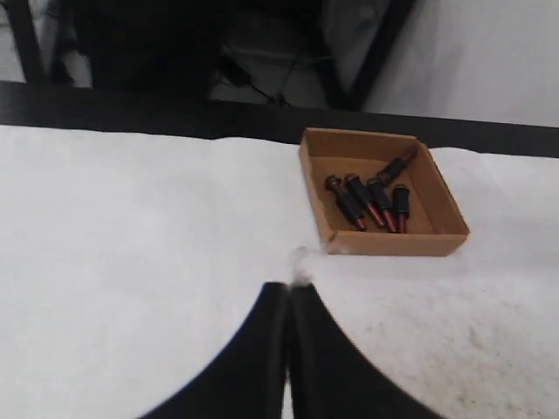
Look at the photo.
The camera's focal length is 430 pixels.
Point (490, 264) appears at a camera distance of 0.50 m.
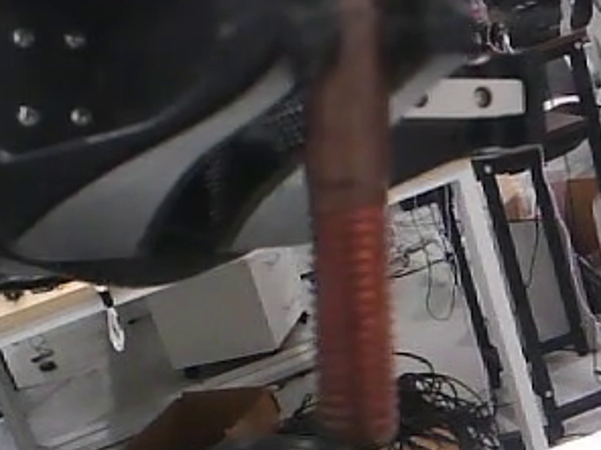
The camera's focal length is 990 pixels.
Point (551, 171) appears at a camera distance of 2.54 m.
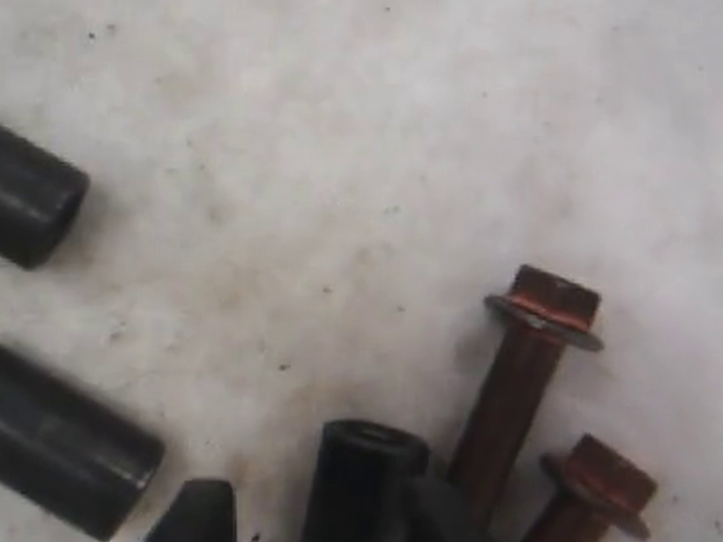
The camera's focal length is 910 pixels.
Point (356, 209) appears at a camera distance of 0.16 m.
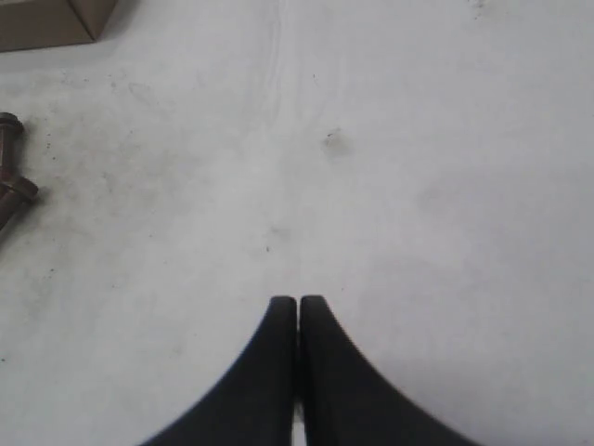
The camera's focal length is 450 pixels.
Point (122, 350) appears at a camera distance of 0.20 m.
